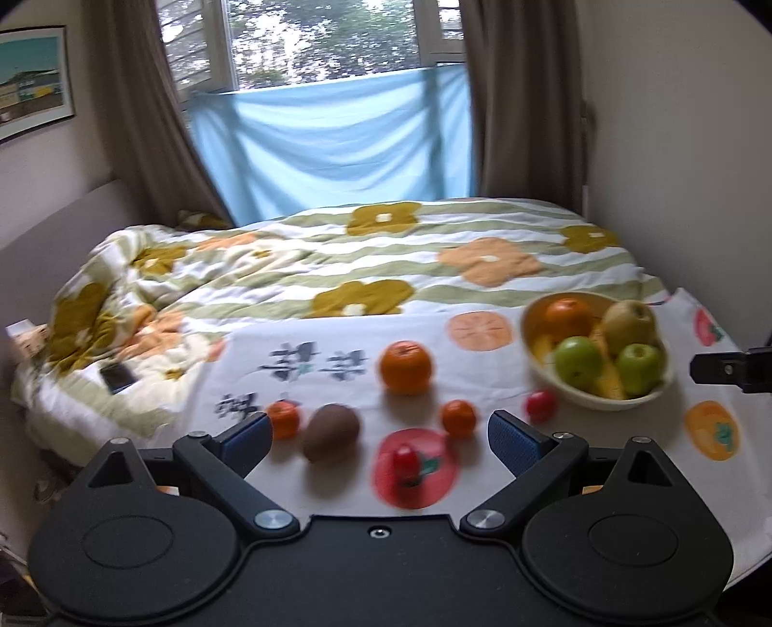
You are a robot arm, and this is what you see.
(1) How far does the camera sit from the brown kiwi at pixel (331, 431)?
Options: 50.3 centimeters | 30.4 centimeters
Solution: 30.4 centimeters
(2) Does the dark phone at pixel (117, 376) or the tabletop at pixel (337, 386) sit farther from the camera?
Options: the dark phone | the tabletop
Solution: the dark phone
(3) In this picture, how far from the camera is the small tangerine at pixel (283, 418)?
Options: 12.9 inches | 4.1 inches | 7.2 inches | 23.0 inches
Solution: 12.9 inches
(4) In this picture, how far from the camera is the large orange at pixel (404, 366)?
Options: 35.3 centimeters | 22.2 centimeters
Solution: 35.3 centimeters
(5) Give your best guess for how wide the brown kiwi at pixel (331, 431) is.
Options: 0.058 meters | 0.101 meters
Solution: 0.058 meters
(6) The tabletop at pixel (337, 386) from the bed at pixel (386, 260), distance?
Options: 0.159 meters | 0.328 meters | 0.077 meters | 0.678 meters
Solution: 0.678 meters
